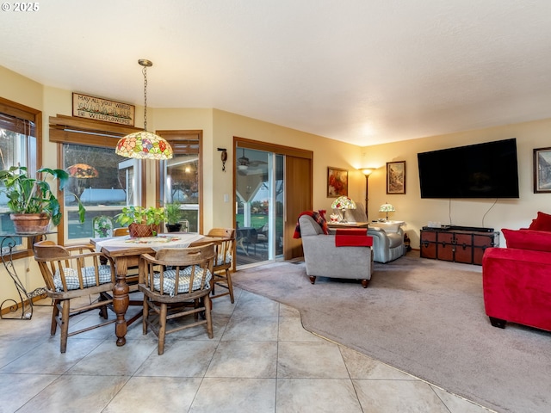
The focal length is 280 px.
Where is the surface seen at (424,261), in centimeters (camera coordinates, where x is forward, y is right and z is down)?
(503, 269, 101)

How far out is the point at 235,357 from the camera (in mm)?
2025

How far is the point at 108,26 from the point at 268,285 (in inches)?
125

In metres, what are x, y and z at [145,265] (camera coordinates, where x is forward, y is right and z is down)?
(2.26, -1.07, 0.48)

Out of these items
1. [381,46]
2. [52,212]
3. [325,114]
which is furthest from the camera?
[325,114]

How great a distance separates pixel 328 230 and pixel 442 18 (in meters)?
2.85

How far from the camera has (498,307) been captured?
95.0 inches

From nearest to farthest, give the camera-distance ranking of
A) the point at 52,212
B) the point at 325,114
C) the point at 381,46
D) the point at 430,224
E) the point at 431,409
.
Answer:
the point at 431,409 < the point at 381,46 < the point at 52,212 < the point at 325,114 < the point at 430,224

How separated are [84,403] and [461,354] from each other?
8.17 feet

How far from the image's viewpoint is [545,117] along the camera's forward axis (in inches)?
176

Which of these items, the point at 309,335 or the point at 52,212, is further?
the point at 52,212

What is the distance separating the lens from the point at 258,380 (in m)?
1.77

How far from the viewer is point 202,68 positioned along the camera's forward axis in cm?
289

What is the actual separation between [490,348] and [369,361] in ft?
3.24

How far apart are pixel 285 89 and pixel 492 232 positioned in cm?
430

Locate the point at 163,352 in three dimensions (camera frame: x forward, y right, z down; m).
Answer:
(2.07, -0.84, 1.09)

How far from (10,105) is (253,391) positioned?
3645mm

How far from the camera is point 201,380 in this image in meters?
1.77

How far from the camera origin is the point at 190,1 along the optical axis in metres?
1.90

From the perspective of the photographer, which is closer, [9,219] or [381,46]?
[381,46]

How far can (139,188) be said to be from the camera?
404 centimetres

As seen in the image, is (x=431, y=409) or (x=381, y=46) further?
(x=381, y=46)

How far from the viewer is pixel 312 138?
5656 millimetres
